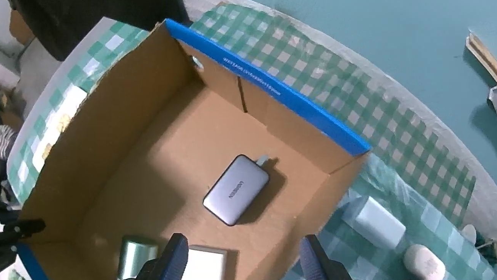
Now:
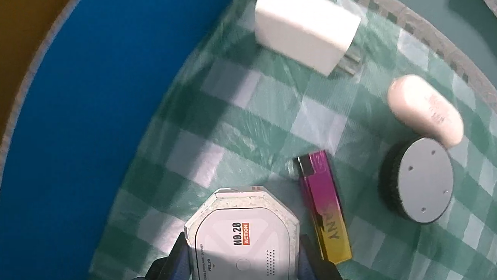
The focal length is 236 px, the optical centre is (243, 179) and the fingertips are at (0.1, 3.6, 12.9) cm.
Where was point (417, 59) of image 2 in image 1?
[431, 224]
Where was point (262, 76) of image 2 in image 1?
[340, 241]
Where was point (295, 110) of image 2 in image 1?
[352, 263]
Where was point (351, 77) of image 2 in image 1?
[387, 247]
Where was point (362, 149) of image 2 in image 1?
out of view
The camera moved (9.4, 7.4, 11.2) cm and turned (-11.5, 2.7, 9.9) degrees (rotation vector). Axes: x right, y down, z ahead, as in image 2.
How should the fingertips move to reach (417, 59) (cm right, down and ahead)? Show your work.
In image 1: (431, 224)
Lens distortion: too large to triangulate
Estimated depth ≈ 14.5 cm
Right of the camera ≈ 15.3 cm
Down from the camera ≈ -10.6 cm
Offset = (right, down, depth) - fingertips = (15.3, -10.6, 14.5) - (0.1, 3.6, 12.9) = (15.2, -14.2, 1.6) cm
Would closing now pinch that exact spot? no
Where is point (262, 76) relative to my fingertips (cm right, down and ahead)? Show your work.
In image 1: (340, 241)
Lens distortion: too large to triangulate
Estimated depth ≈ 15.5 cm
Right of the camera ≈ 1.3 cm
Down from the camera ≈ -7.3 cm
Offset = (right, down, depth) - fingertips = (1.3, -7.3, 15.5) - (0.1, 3.6, 12.9) = (1.2, -10.9, 2.6) cm
Would closing now pinch that exact spot? no
